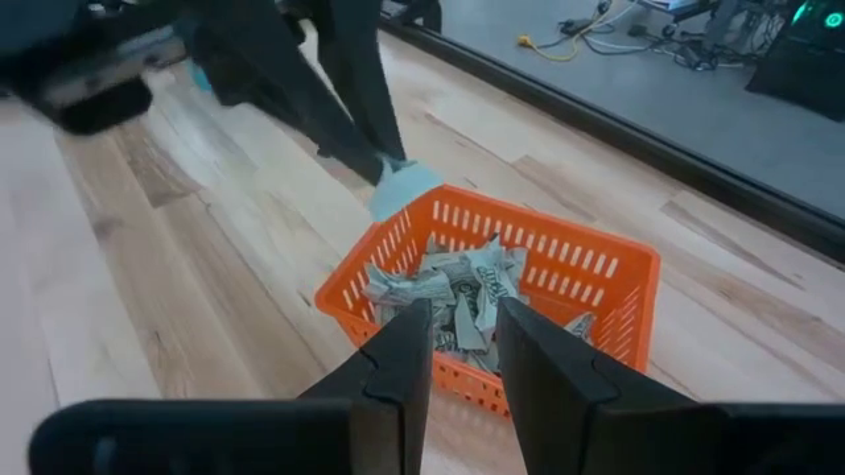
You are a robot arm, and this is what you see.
From the fingertips, the distance to the orange tray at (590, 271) comes to 0.170m.
